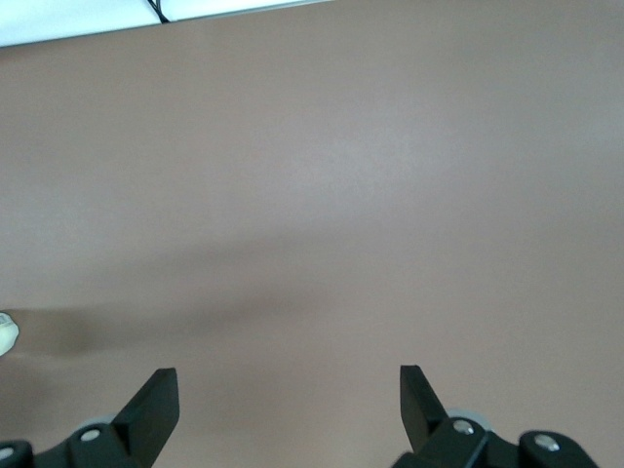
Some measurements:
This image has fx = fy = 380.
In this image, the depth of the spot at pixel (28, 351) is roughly 62.7 centimeters.
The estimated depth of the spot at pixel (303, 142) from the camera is 60.7 centimeters.
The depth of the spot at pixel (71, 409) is 63.8 centimeters.
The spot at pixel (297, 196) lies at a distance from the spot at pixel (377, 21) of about 30.3 centimeters.
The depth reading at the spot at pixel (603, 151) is 62.0 centimeters.
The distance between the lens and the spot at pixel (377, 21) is 59.2 centimeters.
